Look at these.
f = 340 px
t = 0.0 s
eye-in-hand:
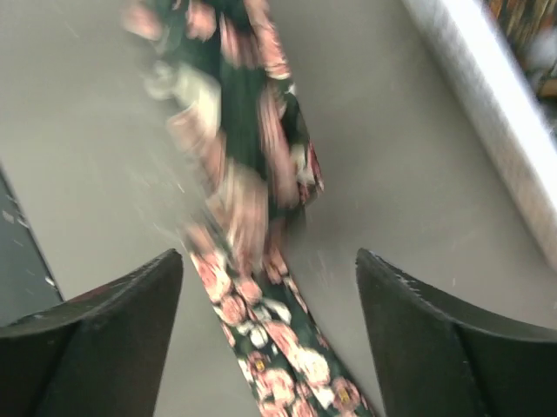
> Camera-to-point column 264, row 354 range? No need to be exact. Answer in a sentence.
The distance from the camera to point column 264, row 354 is 0.28 meters.
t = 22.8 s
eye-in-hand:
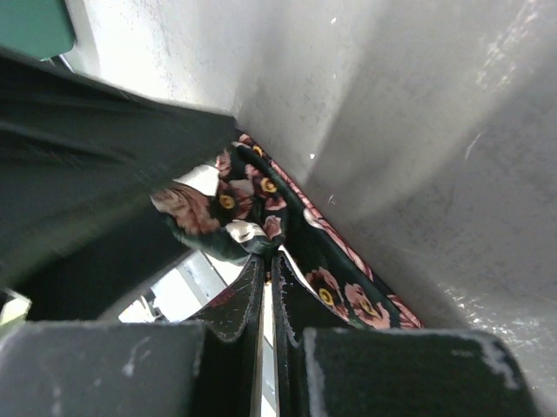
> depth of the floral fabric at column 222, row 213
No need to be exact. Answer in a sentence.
The floral fabric at column 222, row 213 sits 0.14 meters from the camera.
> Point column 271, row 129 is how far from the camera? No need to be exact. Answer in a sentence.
Point column 271, row 129 sits 0.13 meters from the camera.
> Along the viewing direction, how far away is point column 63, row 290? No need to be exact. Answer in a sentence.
The z-distance from the camera to point column 63, row 290 is 0.13 meters.
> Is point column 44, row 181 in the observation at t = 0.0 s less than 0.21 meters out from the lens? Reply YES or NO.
NO.
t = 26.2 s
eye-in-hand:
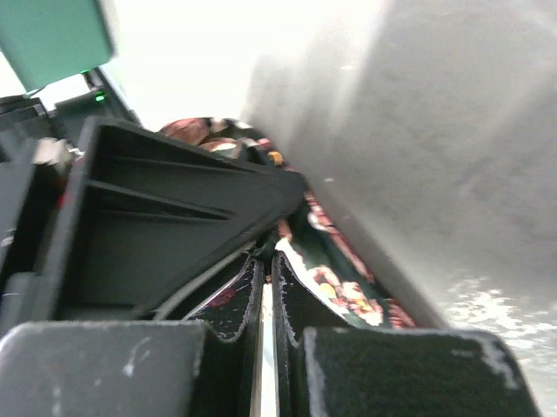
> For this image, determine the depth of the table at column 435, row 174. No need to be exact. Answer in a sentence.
The table at column 435, row 174 has a depth from the camera of 0.09 meters.
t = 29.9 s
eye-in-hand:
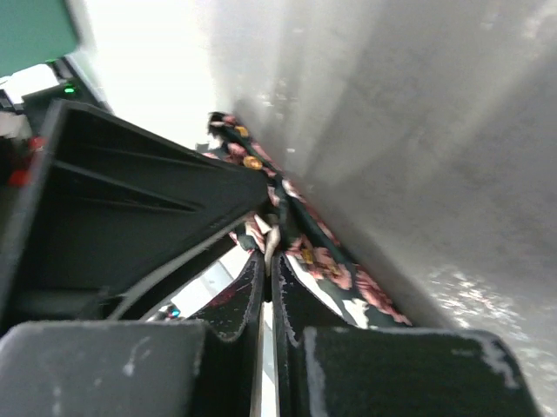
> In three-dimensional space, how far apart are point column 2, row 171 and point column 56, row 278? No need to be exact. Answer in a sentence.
As the crow flies, point column 2, row 171 to point column 56, row 278 is 0.04 meters.
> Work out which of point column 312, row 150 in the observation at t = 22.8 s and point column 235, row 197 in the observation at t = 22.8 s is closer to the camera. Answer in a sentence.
Point column 312, row 150 in the observation at t = 22.8 s and point column 235, row 197 in the observation at t = 22.8 s differ in depth, and the closer of them is point column 312, row 150 in the observation at t = 22.8 s.
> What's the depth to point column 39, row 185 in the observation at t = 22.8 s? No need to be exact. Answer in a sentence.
The distance between the lens and point column 39, row 185 in the observation at t = 22.8 s is 0.09 meters.
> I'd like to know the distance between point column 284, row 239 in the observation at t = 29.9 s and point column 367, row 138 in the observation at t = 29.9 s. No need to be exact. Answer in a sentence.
The 3D distance between point column 284, row 239 in the observation at t = 29.9 s and point column 367, row 138 in the observation at t = 29.9 s comes to 0.06 meters.
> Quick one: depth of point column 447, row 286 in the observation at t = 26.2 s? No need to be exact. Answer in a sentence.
The distance from the camera to point column 447, row 286 in the observation at t = 26.2 s is 0.10 meters.
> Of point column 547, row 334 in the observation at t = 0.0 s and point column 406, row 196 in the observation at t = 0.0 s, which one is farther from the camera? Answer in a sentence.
Between point column 406, row 196 in the observation at t = 0.0 s and point column 547, row 334 in the observation at t = 0.0 s, the one lying at greater depth is point column 406, row 196 in the observation at t = 0.0 s.
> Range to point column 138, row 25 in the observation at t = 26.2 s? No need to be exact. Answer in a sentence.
Relative to the camera, point column 138, row 25 in the observation at t = 26.2 s sits at a depth of 0.23 meters.
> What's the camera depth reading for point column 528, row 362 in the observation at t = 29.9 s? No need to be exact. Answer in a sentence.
Point column 528, row 362 in the observation at t = 29.9 s sits 0.09 meters from the camera.
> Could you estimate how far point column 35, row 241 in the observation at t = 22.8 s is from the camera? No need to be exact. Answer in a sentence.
Point column 35, row 241 in the observation at t = 22.8 s lies at roughly 0.08 meters from the camera.
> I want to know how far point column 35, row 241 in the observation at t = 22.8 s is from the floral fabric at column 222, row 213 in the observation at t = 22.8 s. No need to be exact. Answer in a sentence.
The direct distance between point column 35, row 241 in the observation at t = 22.8 s and the floral fabric at column 222, row 213 in the observation at t = 22.8 s works out to 0.07 meters.
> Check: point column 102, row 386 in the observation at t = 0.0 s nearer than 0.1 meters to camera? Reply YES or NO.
YES.
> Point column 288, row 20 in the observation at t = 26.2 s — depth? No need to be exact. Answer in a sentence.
From the lens, point column 288, row 20 in the observation at t = 26.2 s is about 0.11 meters away.
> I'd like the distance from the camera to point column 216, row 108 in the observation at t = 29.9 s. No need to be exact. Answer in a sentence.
The depth of point column 216, row 108 in the observation at t = 29.9 s is 0.16 meters.
